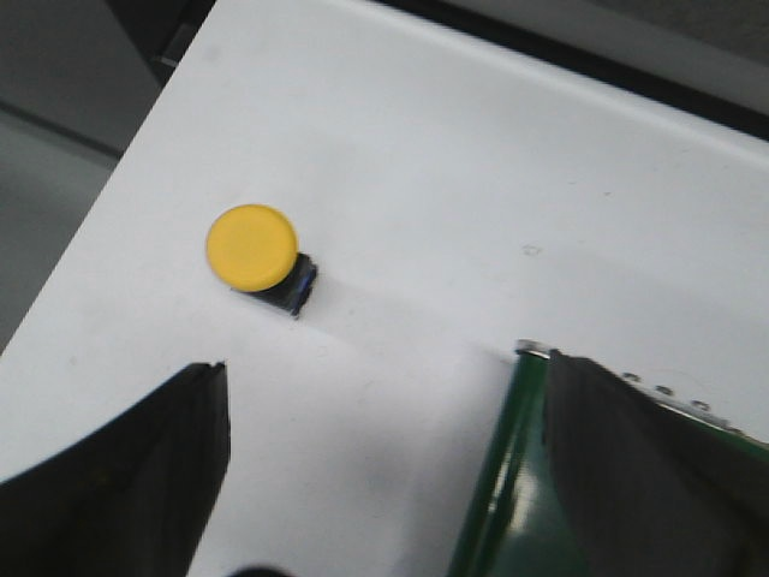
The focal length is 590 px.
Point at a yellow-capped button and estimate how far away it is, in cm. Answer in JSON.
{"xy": [252, 243], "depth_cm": 25.0}
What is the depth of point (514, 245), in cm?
32.2
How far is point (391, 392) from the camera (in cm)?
30.0
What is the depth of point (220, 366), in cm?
11.4
